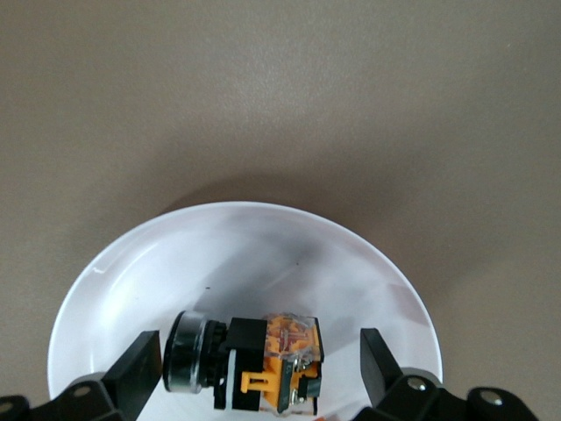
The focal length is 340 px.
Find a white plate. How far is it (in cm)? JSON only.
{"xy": [242, 259], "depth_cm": 16.5}
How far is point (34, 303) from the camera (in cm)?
17.6
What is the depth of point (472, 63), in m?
0.153
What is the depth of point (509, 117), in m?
0.158
